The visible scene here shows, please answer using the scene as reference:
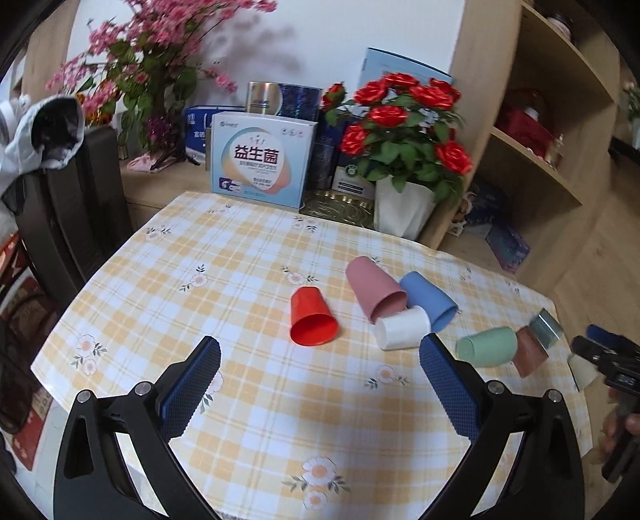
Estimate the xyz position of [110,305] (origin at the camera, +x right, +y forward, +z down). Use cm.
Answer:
(-34.2, 29.2, 6.5)

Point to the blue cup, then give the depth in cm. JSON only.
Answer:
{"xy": [428, 298], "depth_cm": 37.2}

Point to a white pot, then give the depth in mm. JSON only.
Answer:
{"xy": [404, 216], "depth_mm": 546}

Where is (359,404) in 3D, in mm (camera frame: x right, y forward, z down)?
(53, 279, 180)

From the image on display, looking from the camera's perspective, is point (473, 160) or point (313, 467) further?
point (473, 160)

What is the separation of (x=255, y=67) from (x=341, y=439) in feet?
3.374

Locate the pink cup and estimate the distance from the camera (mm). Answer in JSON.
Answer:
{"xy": [374, 294], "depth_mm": 358}

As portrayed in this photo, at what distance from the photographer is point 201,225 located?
1.613ft

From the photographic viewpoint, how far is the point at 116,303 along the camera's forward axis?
298 millimetres

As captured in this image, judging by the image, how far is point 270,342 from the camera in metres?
0.327

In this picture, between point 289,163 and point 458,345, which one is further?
point 289,163

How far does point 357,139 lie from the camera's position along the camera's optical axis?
444mm

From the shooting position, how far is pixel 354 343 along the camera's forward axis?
35.2cm

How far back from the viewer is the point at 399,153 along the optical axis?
38.5 cm

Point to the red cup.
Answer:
(312, 315)

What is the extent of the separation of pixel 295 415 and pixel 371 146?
472 mm

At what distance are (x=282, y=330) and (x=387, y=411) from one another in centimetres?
18.8

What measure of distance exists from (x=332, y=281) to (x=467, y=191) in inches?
22.08

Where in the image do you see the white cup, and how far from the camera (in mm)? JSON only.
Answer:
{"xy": [402, 327], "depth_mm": 326}

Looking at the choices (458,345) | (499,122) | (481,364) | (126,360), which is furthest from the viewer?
(499,122)

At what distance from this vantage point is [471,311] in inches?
17.88

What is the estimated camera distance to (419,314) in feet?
1.098

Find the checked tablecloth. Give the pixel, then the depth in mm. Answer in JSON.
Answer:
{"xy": [248, 256], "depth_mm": 449}
